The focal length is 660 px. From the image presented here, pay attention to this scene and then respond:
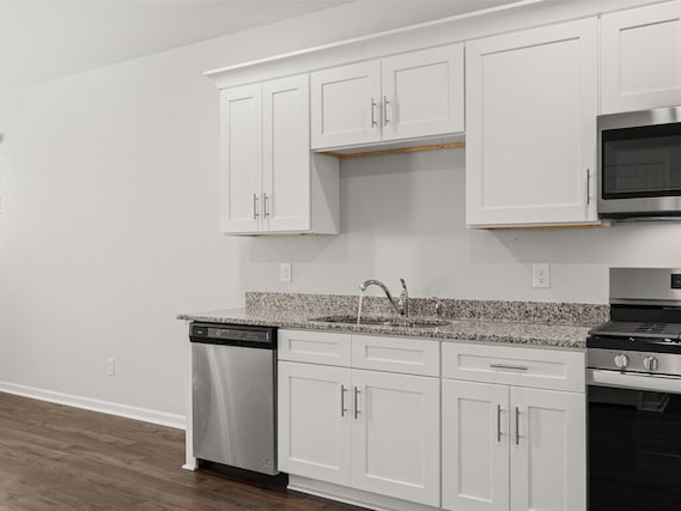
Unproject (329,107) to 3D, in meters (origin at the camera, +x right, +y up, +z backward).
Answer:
(-0.06, 0.77, -3.45)

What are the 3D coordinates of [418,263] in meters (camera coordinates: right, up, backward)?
(0.42, -0.05, -3.59)

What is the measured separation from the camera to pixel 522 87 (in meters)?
2.91

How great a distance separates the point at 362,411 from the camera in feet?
10.0

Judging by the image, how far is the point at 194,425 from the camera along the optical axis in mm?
3651

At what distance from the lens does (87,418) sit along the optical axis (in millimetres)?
4818

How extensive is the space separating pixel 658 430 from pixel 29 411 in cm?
448

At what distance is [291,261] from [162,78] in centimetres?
174

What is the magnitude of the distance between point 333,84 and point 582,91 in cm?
126

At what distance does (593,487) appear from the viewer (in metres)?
2.50

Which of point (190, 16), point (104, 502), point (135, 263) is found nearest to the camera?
point (104, 502)

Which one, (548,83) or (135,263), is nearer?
(548,83)

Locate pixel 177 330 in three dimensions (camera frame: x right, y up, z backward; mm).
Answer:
(-1127, -522, -4573)

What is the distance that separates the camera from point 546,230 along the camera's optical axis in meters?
3.20

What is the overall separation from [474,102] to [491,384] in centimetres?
126

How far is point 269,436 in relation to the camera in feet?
11.0

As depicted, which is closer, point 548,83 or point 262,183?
point 548,83

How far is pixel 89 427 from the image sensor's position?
455cm

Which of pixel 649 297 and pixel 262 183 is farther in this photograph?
pixel 262 183

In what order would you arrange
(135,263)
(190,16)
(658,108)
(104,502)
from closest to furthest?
1. (658,108)
2. (104,502)
3. (190,16)
4. (135,263)

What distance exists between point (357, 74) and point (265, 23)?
3.71ft

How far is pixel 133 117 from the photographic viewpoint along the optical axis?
4834 mm

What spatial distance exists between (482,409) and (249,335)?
1.26 m
